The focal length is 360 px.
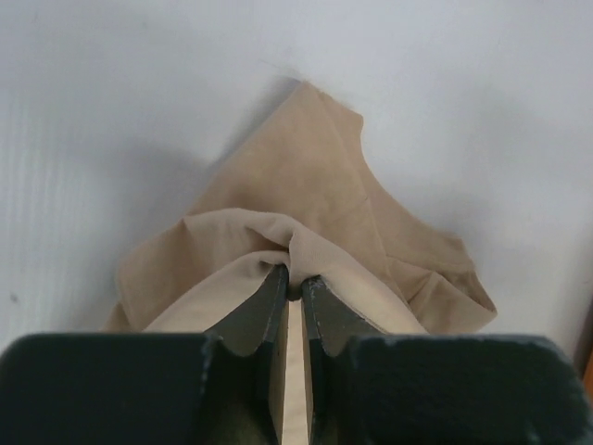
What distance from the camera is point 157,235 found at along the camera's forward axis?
221 millimetres

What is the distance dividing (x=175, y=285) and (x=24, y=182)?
0.328 ft

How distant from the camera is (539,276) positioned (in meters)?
0.36

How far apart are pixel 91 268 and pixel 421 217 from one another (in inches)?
9.45

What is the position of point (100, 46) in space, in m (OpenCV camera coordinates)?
(-0.108, -0.099, 0.196)

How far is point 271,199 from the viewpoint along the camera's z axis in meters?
0.24

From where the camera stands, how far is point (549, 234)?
35.8cm

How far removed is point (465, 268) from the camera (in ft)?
1.03

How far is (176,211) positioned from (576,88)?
1.205 ft

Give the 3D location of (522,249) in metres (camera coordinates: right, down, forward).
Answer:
(0.215, 0.021, 0.347)

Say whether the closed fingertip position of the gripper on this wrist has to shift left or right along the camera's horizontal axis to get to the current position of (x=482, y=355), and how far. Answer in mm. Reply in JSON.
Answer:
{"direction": "right", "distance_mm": 18}

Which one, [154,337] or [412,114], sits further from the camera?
[412,114]

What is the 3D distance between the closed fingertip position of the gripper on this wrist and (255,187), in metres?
0.10

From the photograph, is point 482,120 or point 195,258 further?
point 482,120

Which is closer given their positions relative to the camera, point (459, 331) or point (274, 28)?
point (274, 28)

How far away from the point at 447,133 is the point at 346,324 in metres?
0.25

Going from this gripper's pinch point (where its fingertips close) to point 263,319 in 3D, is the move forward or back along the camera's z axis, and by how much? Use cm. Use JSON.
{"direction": "back", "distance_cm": 6.2}

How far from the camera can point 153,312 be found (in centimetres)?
22.7

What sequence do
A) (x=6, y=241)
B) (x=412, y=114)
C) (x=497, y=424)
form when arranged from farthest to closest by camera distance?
(x=412, y=114) > (x=6, y=241) > (x=497, y=424)

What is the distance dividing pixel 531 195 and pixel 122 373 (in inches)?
15.20

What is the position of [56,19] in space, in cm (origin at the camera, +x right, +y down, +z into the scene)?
(-12.6, -10.9, 18.8)

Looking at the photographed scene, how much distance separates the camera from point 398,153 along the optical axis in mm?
276

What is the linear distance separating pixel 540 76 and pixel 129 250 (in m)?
0.36

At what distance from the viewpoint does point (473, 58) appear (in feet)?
0.93

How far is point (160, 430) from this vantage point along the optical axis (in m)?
0.03

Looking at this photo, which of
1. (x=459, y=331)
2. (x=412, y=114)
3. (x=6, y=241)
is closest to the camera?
(x=6, y=241)

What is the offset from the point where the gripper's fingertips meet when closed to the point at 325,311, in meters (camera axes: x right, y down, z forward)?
(0.008, 0.004, -0.058)
